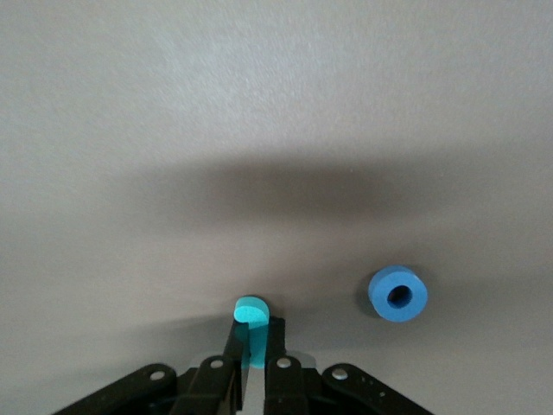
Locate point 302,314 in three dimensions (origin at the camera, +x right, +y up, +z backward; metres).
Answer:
(0.011, -0.049, -0.160)

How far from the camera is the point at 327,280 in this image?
15.6cm

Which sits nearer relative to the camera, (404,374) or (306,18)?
(306,18)

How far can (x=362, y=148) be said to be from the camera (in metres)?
0.141

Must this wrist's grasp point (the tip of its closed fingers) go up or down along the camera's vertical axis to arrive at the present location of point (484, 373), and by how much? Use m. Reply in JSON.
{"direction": "down", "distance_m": 0.019}

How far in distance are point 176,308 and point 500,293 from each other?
0.504ft

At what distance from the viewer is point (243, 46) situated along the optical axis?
132 mm

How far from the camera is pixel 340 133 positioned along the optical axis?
14.0cm

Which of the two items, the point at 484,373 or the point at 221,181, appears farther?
the point at 484,373

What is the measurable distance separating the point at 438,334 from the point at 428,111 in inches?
4.13

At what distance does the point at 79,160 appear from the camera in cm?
14.3

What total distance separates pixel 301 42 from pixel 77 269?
141 millimetres

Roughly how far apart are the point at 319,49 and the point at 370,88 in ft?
0.084

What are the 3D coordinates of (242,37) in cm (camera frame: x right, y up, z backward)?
(-1.5, 6.9, -13.2)

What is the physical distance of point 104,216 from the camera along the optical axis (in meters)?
0.149

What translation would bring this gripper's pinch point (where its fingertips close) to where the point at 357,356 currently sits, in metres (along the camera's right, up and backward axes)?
(0.049, -0.010, -0.001)

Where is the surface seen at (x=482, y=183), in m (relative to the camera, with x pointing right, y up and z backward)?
(0.088, 0.012, -0.144)

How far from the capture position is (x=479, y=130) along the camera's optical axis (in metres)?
0.139

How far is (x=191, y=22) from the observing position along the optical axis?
13.0 centimetres

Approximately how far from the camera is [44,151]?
0.143 meters

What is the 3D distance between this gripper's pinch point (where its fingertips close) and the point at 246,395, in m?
0.034

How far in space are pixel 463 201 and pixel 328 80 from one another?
3.09 inches

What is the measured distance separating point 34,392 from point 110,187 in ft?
0.387

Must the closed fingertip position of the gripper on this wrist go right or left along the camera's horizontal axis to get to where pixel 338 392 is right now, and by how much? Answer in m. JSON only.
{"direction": "right", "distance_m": 0.029}

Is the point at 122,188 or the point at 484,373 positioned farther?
the point at 484,373
